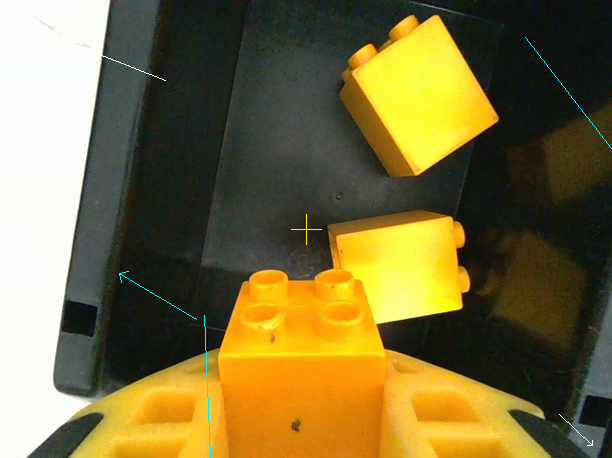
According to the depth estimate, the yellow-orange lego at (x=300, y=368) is 0.069 m from the camera.
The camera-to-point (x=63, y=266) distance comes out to 0.154 m.
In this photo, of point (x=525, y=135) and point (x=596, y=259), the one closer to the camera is point (x=596, y=259).
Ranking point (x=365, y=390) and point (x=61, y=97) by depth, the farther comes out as point (x=61, y=97).
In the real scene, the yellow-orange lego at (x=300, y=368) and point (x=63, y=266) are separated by 0.131 m, point to point.
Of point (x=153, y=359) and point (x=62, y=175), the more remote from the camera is point (x=62, y=175).
